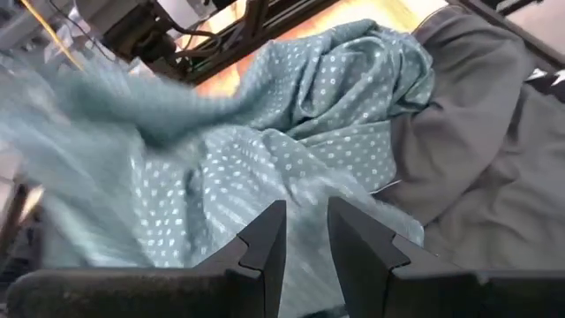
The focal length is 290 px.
the teal garment at <168, 171> distance along gripper axis - 3.1 in
lateral correction for the teal garment at <168, 171> - Left
